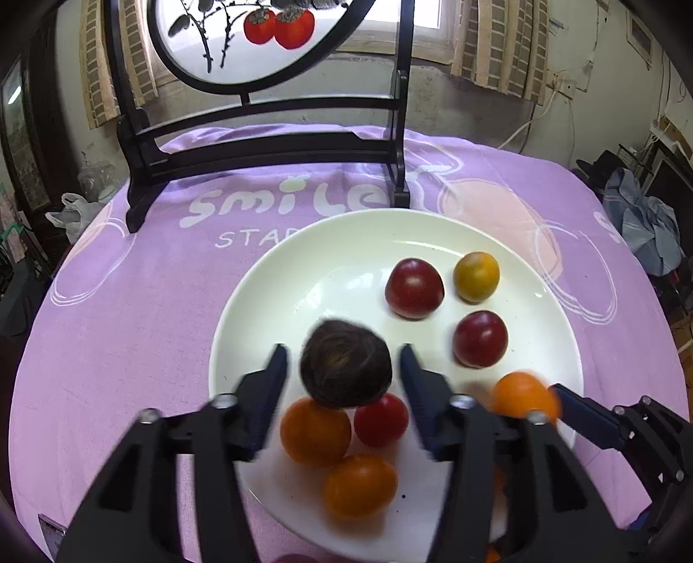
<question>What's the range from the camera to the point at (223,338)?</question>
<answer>The point at (223,338) lies at roughly 150 millimeters from the camera.</answer>
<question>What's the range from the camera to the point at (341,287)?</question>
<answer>The point at (341,287) lies at roughly 204 millimeters from the camera.</answer>
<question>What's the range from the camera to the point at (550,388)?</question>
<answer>The point at (550,388) lies at roughly 103 millimeters from the camera.</answer>
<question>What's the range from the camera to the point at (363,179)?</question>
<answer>The point at (363,179) lies at roughly 305 millimeters from the camera.</answer>
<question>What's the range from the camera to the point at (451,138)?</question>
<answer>The point at (451,138) lies at roughly 390 millimeters from the camera.</answer>
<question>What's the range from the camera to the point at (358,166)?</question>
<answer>The point at (358,166) lies at roughly 322 millimeters from the camera.</answer>
